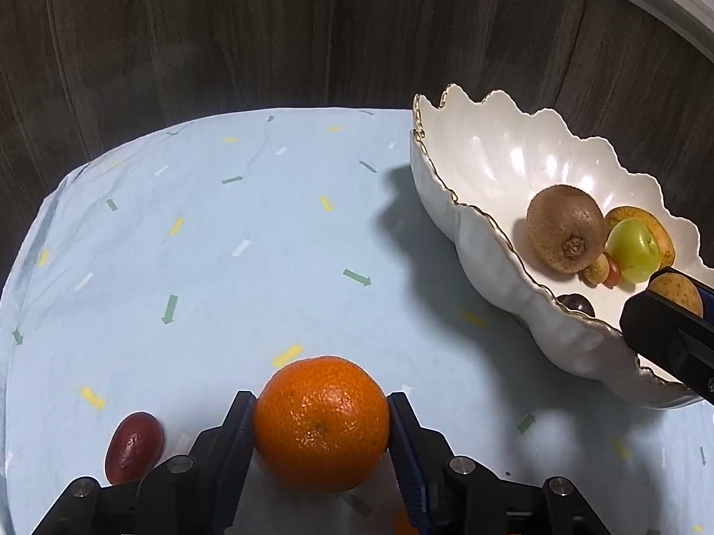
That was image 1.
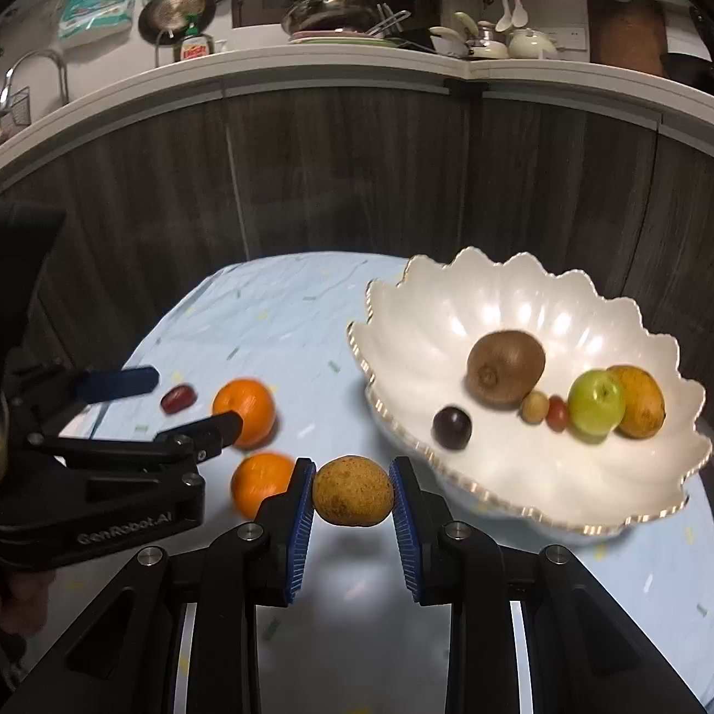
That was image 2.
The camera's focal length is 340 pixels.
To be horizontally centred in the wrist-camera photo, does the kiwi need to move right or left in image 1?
left
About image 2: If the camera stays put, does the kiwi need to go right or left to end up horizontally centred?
left
